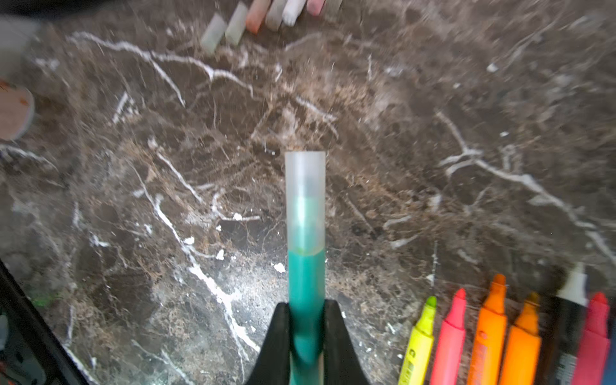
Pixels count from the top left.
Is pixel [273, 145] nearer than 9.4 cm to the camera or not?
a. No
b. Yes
a
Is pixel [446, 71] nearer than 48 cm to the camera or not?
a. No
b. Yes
b
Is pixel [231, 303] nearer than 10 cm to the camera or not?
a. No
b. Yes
a
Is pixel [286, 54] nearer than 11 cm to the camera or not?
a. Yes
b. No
b
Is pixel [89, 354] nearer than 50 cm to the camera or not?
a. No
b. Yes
b
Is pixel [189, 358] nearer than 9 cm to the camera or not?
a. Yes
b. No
b
